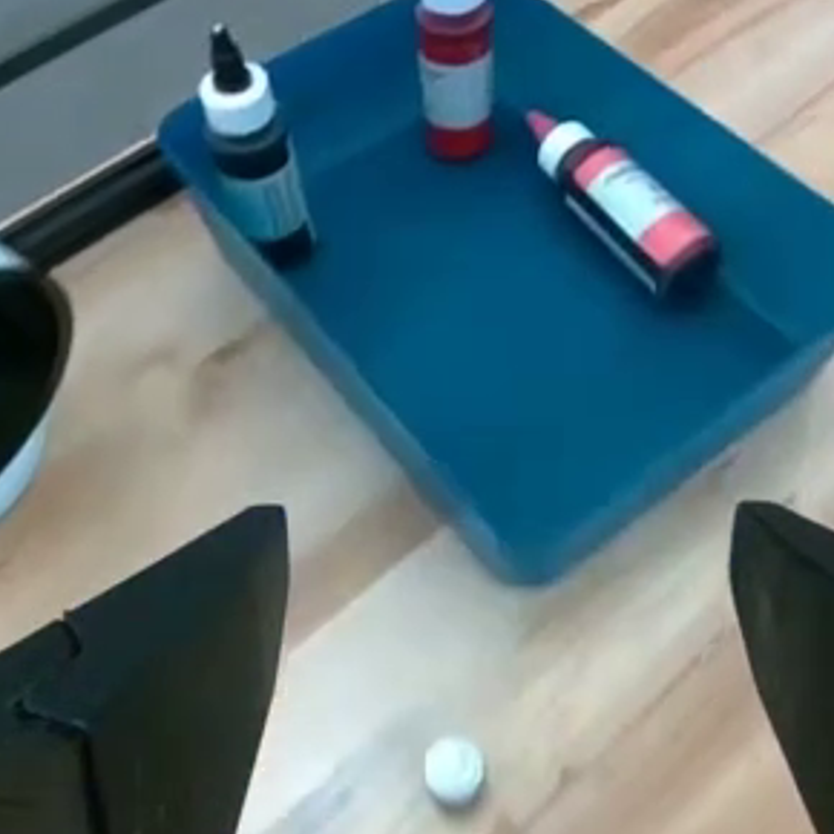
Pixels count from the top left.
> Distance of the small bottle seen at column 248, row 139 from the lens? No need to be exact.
0.37 metres
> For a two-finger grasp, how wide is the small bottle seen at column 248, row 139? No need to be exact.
0.03 metres
